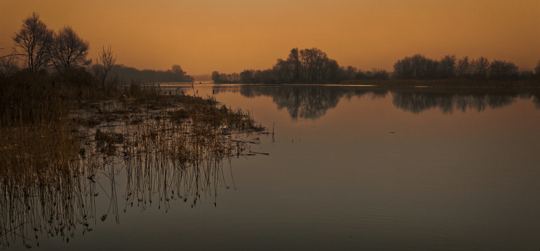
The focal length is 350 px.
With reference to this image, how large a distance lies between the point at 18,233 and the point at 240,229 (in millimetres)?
2224

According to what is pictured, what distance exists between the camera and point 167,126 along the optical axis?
28.6ft

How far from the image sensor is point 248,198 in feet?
14.7

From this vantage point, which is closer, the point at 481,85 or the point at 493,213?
the point at 493,213

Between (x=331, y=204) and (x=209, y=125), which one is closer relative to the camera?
(x=331, y=204)

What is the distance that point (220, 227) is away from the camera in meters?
3.67

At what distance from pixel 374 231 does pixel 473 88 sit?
42705 millimetres

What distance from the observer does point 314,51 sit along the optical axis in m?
70.9

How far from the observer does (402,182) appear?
202 inches

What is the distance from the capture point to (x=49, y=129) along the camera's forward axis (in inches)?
217

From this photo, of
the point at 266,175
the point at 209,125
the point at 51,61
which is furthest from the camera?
the point at 51,61

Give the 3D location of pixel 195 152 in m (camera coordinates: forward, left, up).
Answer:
(6.35, 1.36, -0.50)

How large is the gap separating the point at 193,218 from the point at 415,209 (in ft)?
8.42

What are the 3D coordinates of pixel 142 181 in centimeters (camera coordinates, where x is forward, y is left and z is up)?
(509, 187, -82)

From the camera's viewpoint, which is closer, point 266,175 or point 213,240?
point 213,240

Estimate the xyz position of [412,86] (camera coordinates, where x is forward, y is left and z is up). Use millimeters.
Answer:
(47062, -19300, 5223)

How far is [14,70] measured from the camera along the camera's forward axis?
938cm

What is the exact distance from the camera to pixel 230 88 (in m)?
49.4

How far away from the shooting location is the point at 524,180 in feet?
17.4

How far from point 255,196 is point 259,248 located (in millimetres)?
1351

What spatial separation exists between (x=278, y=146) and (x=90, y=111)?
8.47 meters

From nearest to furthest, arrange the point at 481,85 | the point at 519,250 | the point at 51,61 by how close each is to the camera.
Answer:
the point at 519,250
the point at 51,61
the point at 481,85

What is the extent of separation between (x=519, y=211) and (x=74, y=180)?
226 inches
